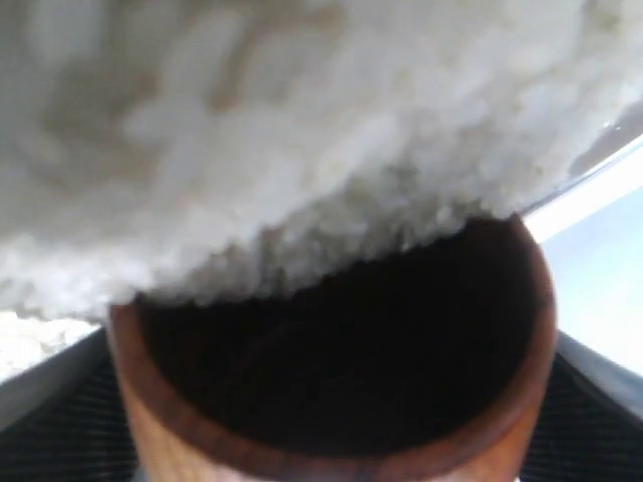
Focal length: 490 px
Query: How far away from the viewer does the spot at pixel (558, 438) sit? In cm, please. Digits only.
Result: 8.7
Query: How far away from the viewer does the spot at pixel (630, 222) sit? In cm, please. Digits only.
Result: 53.4
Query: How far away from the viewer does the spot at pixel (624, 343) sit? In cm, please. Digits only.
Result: 52.4
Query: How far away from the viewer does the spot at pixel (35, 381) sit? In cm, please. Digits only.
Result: 7.9
